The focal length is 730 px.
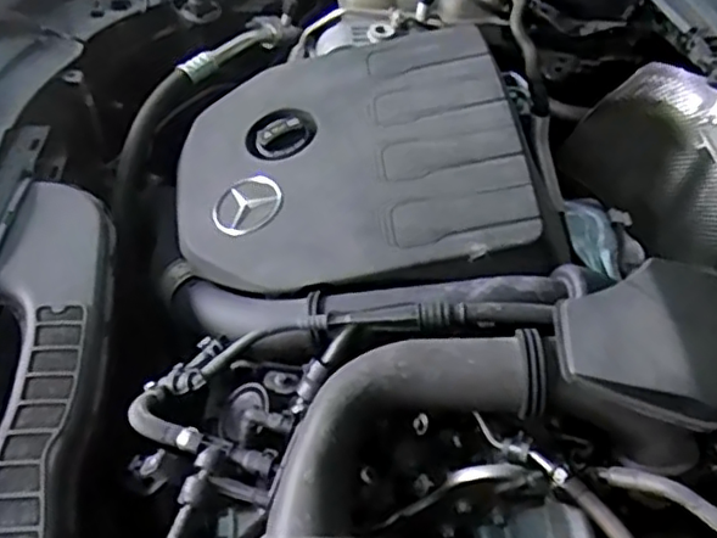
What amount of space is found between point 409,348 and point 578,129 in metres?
0.464

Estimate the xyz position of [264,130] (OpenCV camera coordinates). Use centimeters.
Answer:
(-9.2, -13.6, 71.8)

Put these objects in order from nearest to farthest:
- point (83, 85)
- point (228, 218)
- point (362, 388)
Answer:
1. point (362, 388)
2. point (228, 218)
3. point (83, 85)

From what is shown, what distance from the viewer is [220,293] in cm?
63.4

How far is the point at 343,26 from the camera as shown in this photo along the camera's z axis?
34.98 inches

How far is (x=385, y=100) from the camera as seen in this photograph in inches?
28.59

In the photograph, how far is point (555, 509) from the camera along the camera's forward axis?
1.847 ft

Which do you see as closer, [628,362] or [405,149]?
[628,362]

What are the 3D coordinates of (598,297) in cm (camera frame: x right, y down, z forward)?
(17.3, 2.1, 52.7)

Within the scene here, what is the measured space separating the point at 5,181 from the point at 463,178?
0.421 meters

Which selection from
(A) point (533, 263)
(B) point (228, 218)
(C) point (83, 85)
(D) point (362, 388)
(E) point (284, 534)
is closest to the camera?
(E) point (284, 534)

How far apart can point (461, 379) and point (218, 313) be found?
0.743 ft

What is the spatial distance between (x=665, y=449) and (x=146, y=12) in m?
0.710

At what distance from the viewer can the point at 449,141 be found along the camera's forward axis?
26.44 inches

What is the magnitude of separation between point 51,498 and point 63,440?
42 millimetres

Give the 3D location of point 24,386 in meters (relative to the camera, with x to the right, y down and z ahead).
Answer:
(-0.250, 0.088, 0.548)

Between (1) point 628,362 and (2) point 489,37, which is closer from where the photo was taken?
(1) point 628,362

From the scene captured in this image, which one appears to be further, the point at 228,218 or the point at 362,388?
the point at 228,218

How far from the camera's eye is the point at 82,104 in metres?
0.800

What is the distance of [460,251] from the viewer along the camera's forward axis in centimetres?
59.4

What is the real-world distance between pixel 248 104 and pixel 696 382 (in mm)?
505

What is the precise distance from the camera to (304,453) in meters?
0.485

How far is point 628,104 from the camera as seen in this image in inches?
33.30
